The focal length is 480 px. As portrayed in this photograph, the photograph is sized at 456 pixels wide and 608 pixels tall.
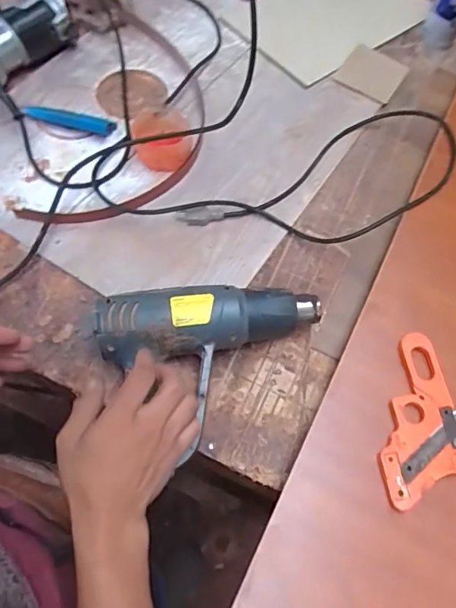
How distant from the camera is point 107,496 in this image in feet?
1.25

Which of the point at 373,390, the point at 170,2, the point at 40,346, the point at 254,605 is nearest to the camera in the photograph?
the point at 254,605

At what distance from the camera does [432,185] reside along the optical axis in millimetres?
644

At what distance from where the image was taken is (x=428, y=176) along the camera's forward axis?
648 mm

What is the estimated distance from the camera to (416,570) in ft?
1.46

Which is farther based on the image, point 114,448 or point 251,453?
point 251,453

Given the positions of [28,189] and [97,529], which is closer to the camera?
[97,529]

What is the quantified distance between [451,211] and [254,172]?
0.28 m

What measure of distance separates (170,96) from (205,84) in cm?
7.7

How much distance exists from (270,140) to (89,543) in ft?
1.93

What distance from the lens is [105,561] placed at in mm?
363

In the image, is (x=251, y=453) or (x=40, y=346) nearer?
(x=251, y=453)

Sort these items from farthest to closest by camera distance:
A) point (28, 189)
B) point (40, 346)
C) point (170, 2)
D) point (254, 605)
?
1. point (170, 2)
2. point (28, 189)
3. point (40, 346)
4. point (254, 605)

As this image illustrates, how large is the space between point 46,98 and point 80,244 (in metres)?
0.28

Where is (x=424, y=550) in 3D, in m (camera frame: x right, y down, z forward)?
(0.192, 0.241, 0.454)

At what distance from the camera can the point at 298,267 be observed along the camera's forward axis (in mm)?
632

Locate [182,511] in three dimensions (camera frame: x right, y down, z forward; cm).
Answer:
(-11.7, 53.7, 123.7)

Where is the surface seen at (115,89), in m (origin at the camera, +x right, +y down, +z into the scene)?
(-0.174, -0.332, 0.761)

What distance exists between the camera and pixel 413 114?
0.74 meters

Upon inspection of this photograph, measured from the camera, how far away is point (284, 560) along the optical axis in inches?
17.26

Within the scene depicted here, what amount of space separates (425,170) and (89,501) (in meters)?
0.58

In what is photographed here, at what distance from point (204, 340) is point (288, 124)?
1.342 feet

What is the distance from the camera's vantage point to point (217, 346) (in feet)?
1.76
